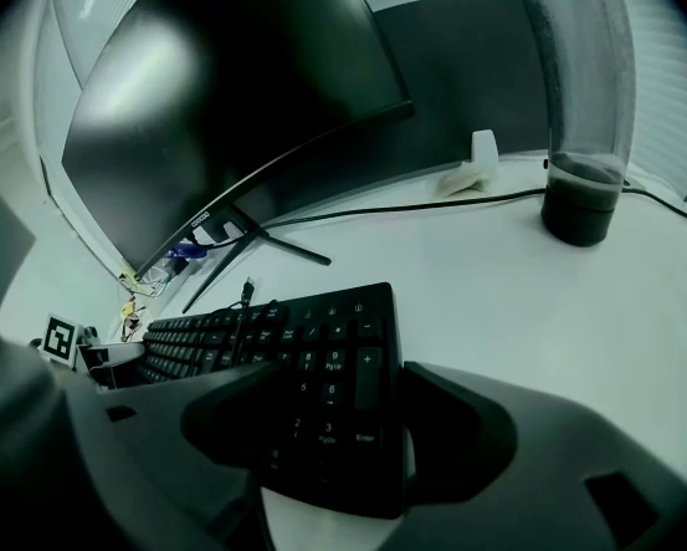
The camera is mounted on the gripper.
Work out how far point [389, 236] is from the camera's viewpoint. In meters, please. Maybe 0.203 m.
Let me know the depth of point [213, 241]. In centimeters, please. About 46.6 cm.
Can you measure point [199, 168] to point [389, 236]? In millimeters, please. Best guess: 256 mm.
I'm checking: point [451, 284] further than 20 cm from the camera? No.
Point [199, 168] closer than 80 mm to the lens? No.
